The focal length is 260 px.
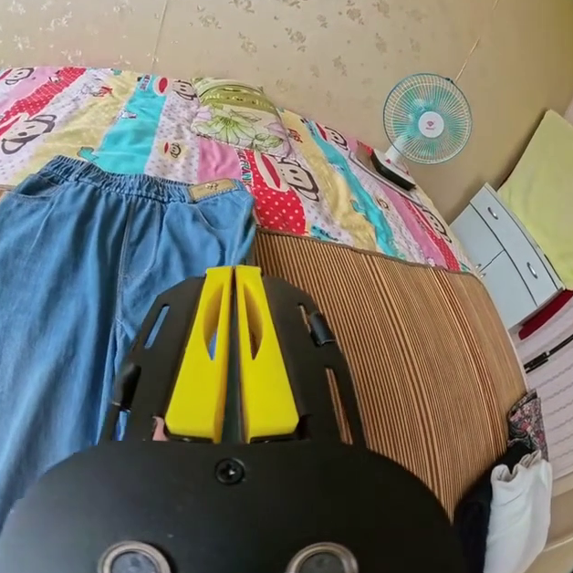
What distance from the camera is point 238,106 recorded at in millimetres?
619

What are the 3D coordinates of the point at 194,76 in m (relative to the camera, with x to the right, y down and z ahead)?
(-0.295, -0.769, 0.700)

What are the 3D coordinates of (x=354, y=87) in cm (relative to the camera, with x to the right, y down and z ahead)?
(32.8, -81.6, 87.7)

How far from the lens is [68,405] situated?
6.11 inches

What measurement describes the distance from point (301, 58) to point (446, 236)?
848 mm

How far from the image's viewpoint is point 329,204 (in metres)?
0.584

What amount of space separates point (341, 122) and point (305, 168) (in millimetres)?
581

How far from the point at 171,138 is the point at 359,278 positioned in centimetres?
49.8

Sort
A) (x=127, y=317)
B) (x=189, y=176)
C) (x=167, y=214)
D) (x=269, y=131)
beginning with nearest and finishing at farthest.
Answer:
(x=127, y=317) → (x=167, y=214) → (x=189, y=176) → (x=269, y=131)

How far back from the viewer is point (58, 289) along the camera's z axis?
0.194m

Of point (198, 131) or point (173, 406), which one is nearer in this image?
point (173, 406)

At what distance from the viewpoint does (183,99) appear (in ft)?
2.015

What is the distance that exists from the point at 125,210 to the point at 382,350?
42.9 cm

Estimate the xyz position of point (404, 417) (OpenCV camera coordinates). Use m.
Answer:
(0.182, 0.190, 0.340)

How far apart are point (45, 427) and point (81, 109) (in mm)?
666

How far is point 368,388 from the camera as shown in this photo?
33.9 centimetres

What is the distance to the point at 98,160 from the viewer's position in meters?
0.333

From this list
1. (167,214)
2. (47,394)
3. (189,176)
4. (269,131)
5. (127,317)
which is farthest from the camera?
(269,131)

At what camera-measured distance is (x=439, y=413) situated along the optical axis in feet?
1.241

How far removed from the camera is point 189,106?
23.86 inches

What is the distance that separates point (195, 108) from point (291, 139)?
0.313 meters

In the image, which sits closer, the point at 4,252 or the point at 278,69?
the point at 4,252
